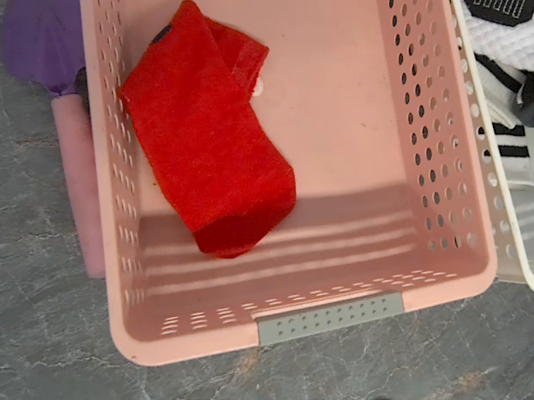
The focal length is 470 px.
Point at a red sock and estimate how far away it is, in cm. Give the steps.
Pixel: (223, 173)
Edge pixels: (172, 21), (263, 236)
Size in the image = sqrt((263 - 172)^2 + (236 - 21)^2) = 233 px
Physical size: about 14.5 cm
Distance = focal length * physical size / size in the image = 470 * 14.5 / 233 = 29.2 cm
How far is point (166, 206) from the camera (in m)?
0.30
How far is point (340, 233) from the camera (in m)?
0.34
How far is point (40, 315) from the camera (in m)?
0.28
